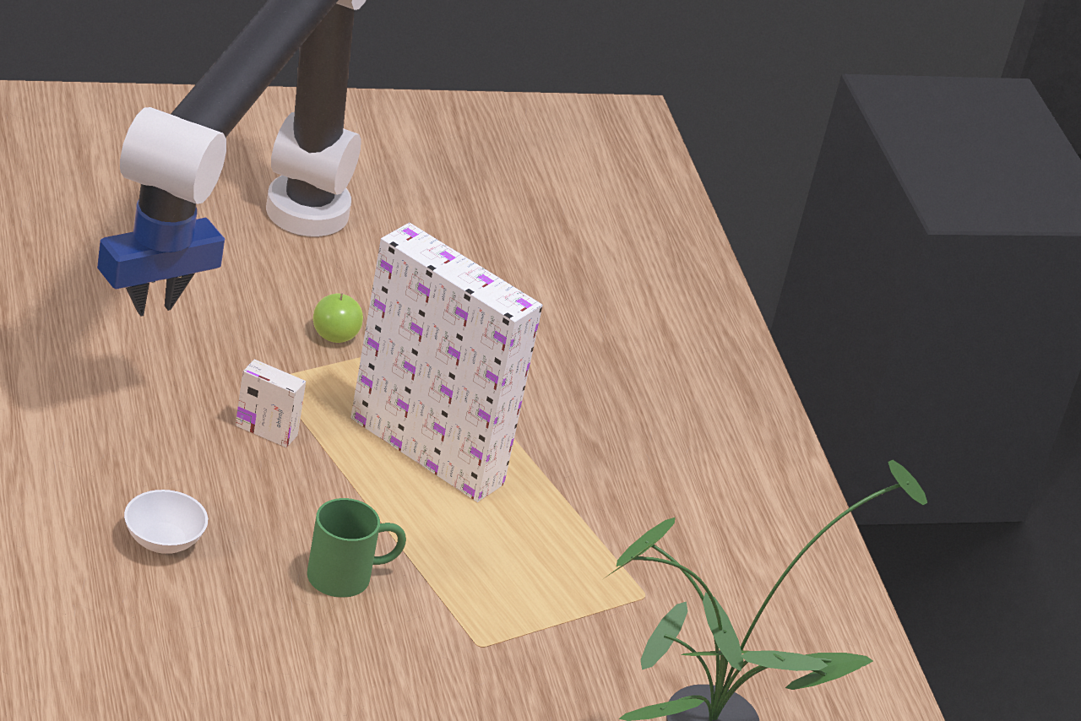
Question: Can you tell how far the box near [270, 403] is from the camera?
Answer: 3.43 meters

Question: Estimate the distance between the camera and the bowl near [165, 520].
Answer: 3.30 meters

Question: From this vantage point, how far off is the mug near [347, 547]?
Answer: 3.21 meters

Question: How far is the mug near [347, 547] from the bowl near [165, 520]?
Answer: 0.24 meters

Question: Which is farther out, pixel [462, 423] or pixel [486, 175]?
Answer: pixel [486, 175]

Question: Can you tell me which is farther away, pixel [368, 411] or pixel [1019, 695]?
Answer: pixel [1019, 695]

